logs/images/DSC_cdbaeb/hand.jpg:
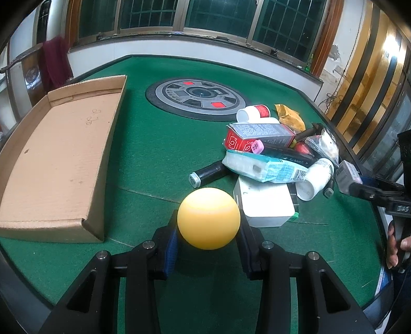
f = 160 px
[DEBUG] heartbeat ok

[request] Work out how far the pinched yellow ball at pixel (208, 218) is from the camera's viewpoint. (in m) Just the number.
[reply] 0.09
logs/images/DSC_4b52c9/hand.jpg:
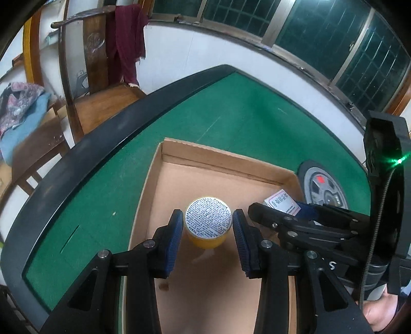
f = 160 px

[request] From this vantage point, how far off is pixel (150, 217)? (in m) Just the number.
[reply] 0.15
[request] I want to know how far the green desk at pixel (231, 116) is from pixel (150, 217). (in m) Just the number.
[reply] 0.24
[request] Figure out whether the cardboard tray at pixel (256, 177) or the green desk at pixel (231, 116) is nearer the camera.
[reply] cardboard tray
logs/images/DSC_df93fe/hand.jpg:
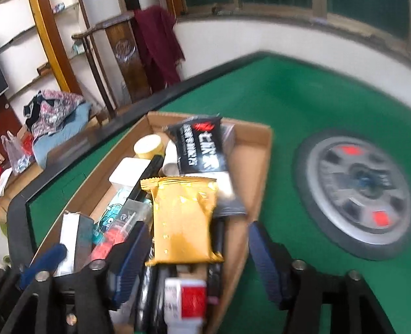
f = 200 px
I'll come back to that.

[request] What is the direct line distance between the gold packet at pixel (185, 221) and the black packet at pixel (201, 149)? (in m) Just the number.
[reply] 0.09
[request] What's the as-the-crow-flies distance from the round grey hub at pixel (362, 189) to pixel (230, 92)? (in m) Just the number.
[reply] 0.31
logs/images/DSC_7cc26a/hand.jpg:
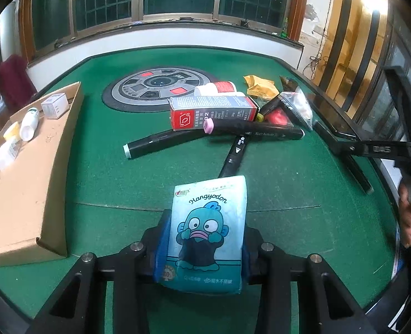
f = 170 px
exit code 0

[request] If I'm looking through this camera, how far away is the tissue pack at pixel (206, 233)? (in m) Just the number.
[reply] 0.08
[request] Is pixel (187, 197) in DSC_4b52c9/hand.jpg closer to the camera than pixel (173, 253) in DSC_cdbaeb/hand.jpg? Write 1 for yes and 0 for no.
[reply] 0
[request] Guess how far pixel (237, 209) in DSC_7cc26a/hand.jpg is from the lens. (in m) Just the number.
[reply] 0.09
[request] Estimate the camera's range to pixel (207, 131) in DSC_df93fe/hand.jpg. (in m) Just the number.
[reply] 0.23
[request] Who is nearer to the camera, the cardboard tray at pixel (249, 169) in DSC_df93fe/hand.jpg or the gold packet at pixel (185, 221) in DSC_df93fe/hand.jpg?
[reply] gold packet
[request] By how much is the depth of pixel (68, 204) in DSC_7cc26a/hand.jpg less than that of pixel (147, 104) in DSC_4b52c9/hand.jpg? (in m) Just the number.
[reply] 0.12
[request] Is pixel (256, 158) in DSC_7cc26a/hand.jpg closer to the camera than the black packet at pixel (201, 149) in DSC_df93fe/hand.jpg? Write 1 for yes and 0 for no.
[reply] 1
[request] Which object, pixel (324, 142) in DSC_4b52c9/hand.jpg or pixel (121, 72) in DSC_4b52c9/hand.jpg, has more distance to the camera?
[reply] pixel (121, 72) in DSC_4b52c9/hand.jpg
